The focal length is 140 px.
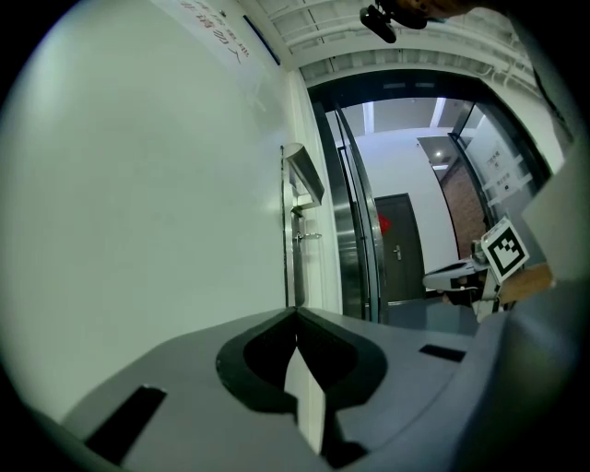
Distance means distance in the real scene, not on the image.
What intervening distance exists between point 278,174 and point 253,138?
76mm

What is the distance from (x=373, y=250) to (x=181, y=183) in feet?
2.058

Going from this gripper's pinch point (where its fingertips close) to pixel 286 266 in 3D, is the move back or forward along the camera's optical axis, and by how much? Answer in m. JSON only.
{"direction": "forward", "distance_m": 0.102}

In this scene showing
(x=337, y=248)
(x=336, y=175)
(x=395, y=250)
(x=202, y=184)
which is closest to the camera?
(x=202, y=184)

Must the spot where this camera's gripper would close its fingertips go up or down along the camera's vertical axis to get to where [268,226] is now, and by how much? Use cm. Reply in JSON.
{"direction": "up", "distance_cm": 6.7}

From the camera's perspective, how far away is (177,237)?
80 mm

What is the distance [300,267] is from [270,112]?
334 mm

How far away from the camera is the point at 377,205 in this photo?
2880 millimetres

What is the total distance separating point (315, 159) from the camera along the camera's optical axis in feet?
1.213

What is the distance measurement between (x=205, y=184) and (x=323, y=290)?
10.51 inches

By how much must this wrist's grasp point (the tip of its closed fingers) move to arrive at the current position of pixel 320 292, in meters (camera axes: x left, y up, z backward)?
(-0.043, -0.059, -0.154)

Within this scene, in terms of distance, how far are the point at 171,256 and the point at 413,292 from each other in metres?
3.595

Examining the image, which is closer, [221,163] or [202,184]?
[202,184]

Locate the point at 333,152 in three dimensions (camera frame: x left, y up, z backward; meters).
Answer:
(-0.204, 0.446, -0.660)

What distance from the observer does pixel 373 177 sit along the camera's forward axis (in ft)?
9.856

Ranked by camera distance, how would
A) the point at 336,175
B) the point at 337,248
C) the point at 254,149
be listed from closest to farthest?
1. the point at 254,149
2. the point at 337,248
3. the point at 336,175

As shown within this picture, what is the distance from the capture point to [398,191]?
2741 mm

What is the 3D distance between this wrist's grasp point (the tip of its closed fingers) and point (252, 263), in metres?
0.072

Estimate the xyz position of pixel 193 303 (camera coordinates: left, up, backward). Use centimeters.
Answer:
(7.4, -4.9, -8.2)

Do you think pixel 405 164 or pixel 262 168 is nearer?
pixel 262 168

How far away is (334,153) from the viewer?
657mm

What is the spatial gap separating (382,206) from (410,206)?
26.89 inches

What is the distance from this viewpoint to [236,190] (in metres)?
0.142

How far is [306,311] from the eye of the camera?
0.320ft

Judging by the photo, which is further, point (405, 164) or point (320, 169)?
point (405, 164)

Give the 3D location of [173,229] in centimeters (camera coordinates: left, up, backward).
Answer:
(8.4, 0.5, -7.8)

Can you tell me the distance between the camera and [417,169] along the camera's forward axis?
2623mm
